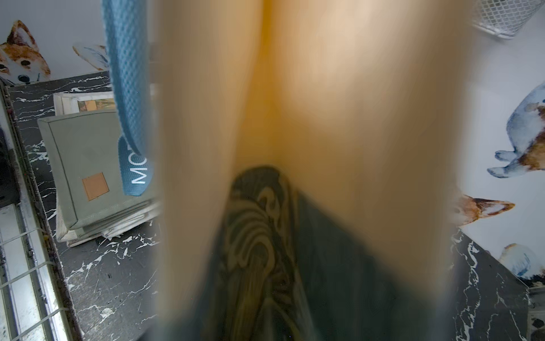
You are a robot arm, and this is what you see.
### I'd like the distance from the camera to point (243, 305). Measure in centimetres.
17.5cm.

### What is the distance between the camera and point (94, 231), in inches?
11.9in.

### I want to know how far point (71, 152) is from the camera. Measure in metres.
0.352m.

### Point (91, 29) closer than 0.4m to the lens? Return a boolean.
False

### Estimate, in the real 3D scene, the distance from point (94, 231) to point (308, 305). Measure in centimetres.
33.4cm.

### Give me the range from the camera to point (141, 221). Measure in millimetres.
337mm.

